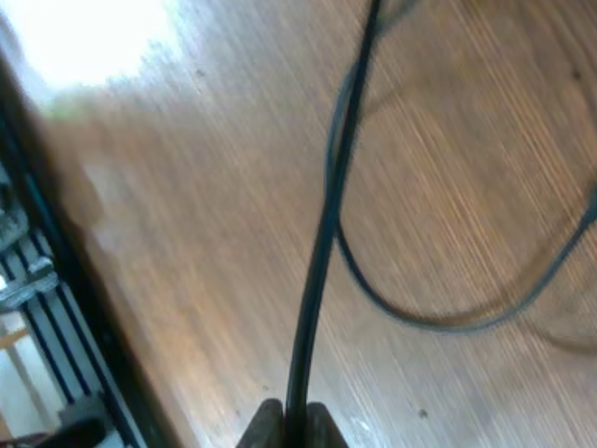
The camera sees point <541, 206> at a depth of 0.248 metres.
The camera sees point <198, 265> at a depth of 0.334 metres.
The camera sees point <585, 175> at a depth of 0.240 metres.
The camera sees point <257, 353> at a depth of 0.322 metres.
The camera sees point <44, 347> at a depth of 0.376 metres.
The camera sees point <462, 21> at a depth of 0.255 metres.
